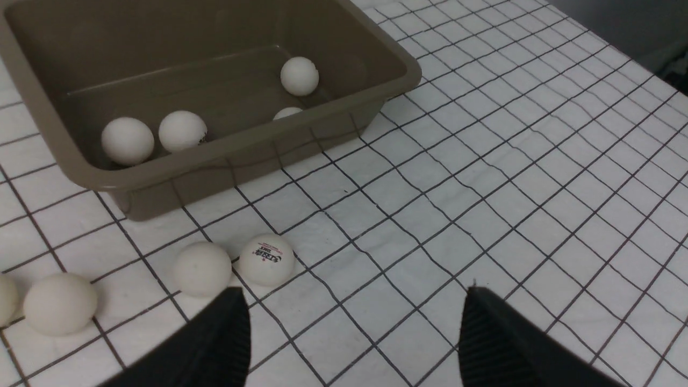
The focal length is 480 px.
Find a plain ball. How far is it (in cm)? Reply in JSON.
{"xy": [127, 140], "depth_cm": 40.2}
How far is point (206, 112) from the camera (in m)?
0.494
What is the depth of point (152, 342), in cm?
33.6
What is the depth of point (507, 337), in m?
0.090
